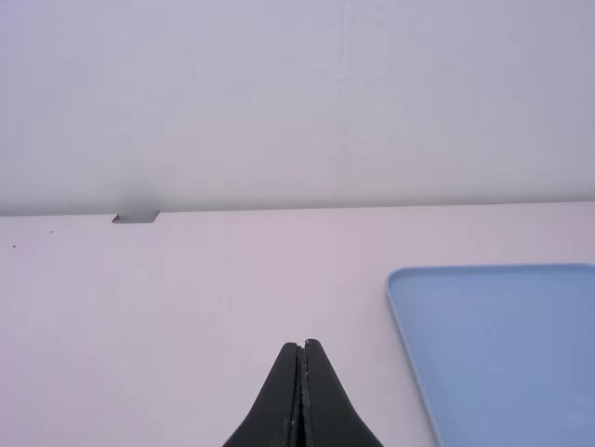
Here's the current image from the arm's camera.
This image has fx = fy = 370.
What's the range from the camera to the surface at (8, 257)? Its depth is about 48 centimetres.
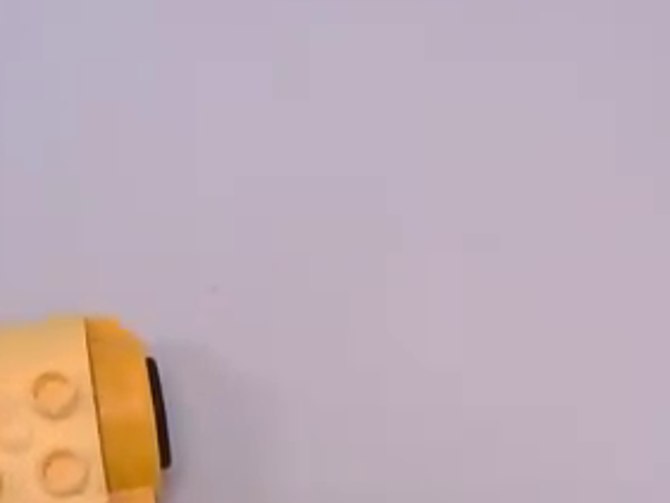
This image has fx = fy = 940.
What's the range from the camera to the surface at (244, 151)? Its depth is about 27 centimetres.
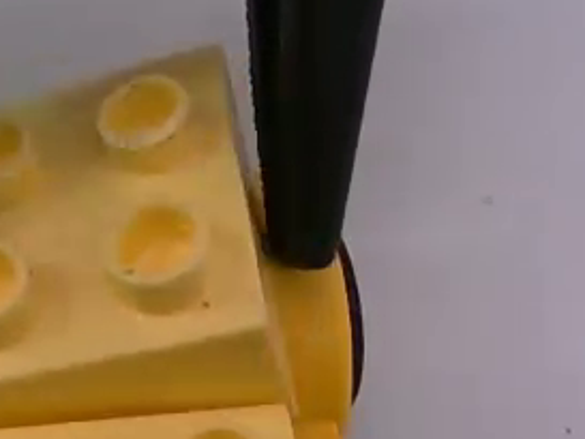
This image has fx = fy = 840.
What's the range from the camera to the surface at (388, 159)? Its depth is about 15 centimetres.
